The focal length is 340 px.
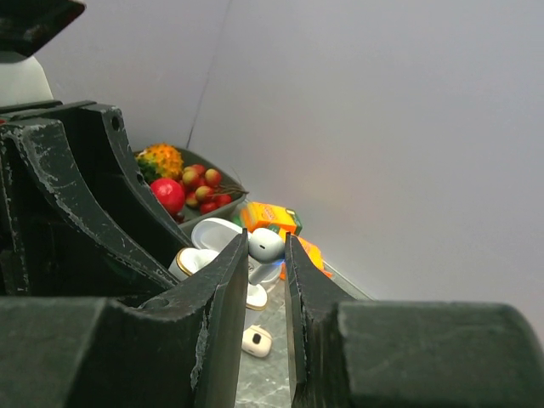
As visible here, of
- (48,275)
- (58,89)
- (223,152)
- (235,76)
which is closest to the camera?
(48,275)

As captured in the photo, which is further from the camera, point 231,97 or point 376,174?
point 231,97

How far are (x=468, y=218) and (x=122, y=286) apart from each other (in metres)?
0.674

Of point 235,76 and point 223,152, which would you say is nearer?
point 235,76

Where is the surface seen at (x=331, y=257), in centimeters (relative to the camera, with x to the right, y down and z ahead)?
(13.4, 13.9, 83.4)

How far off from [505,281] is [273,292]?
0.453 metres

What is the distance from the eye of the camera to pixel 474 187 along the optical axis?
25.19 inches

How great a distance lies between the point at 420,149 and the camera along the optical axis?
0.677 metres

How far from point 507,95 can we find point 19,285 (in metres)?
0.717

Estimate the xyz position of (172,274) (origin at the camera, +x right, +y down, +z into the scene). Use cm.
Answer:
(-5.2, 3.6, 16.6)

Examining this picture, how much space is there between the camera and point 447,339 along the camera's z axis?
3.1cm

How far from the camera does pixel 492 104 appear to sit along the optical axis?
59.8 centimetres

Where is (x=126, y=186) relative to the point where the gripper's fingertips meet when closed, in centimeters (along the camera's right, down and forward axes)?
(-7.3, -2.6, 2.2)

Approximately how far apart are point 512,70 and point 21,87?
697 millimetres

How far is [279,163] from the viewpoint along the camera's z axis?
33.65 inches

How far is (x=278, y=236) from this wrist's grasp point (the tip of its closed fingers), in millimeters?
6

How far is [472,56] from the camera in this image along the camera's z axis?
1.969 ft

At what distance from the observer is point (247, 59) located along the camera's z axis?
2.751ft

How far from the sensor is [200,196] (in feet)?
2.454

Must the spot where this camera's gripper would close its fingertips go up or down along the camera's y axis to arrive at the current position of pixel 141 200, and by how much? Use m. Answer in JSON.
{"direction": "up", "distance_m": 0.019}

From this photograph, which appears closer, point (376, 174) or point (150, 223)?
point (150, 223)

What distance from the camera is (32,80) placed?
0.490 ft

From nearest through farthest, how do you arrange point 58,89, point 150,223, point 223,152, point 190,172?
point 150,223 < point 58,89 < point 190,172 < point 223,152

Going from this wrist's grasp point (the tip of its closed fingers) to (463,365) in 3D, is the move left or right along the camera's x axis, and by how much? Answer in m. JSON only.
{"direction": "right", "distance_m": 0.022}

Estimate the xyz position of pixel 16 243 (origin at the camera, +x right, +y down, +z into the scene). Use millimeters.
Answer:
(-100, 16, 126)

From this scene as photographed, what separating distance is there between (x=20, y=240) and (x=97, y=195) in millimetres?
51

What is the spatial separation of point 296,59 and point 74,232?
73.3 cm
